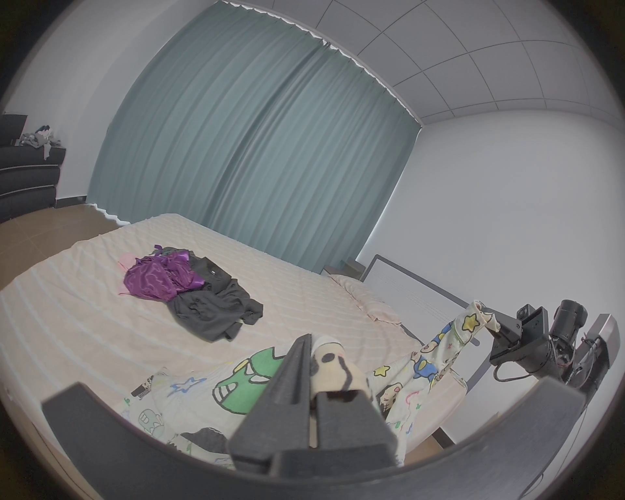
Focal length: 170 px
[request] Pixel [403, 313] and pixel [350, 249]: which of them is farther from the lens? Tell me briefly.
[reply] Comparing pixel [403, 313] with pixel [350, 249], the object at greater depth is pixel [350, 249].
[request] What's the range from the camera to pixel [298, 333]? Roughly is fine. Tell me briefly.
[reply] In camera coordinates, pixel [298, 333] has a depth of 0.6 m.
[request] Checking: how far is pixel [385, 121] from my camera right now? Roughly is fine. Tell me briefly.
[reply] Relative to the camera, pixel [385, 121] sits at a depth of 1.7 m.
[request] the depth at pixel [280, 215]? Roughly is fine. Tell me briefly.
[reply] Along the camera's viewing axis, pixel [280, 215] is 1.7 m out.
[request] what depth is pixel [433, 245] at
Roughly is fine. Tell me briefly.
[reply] The depth of pixel [433, 245] is 1.3 m.
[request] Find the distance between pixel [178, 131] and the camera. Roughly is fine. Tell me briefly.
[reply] The z-distance from the camera to pixel [178, 131] is 1.1 m.
